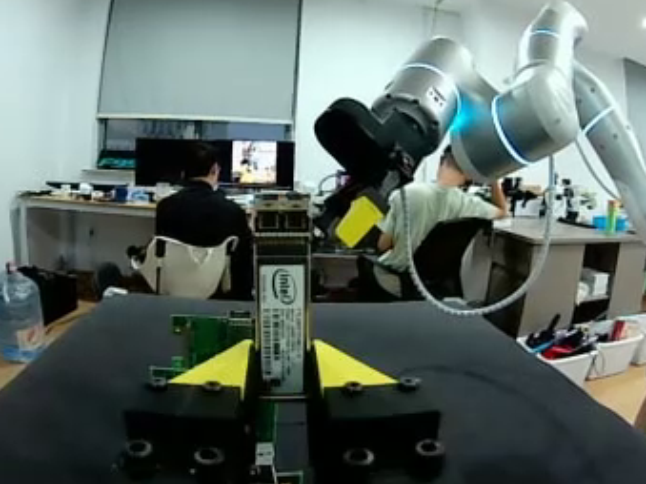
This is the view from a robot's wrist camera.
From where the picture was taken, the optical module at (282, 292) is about 12 cm away.
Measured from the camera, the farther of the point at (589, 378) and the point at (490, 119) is the point at (589, 378).
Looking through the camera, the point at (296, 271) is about 12 cm away.
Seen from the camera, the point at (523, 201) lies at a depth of 215 cm.
